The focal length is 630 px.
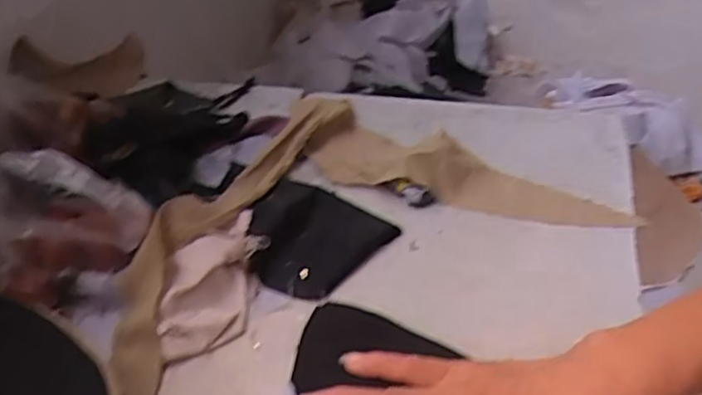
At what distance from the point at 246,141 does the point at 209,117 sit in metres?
0.058

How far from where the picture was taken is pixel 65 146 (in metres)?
0.577

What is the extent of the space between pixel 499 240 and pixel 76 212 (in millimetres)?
326

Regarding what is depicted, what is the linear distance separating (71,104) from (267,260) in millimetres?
268

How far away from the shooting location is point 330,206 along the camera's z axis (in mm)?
551

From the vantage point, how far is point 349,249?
1.704 feet

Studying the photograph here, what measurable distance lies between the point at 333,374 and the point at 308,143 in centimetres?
29.8

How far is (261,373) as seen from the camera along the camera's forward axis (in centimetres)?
43.8

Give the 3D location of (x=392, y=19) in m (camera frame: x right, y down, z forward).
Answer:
(0.085, -0.370, 1.304)

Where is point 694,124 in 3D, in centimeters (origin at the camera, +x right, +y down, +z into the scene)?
(62.4, -13.2, 114.2)

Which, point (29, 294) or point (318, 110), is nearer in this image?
point (29, 294)

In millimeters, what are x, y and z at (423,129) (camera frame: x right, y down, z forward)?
(76, -72, 659)

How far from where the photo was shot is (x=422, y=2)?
5.093 ft

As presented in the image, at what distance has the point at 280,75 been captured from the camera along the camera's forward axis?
4.643 feet

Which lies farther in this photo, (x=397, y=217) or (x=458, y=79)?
(x=458, y=79)

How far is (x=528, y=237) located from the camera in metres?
0.511

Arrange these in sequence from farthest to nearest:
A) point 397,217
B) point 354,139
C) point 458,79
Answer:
point 458,79 → point 354,139 → point 397,217

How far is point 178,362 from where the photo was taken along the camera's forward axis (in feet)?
1.459

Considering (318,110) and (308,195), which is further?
(318,110)

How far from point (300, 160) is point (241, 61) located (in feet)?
2.708

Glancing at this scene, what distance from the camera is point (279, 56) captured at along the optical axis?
1352 millimetres

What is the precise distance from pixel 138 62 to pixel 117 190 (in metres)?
0.408

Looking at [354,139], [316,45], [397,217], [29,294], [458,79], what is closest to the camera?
[29,294]
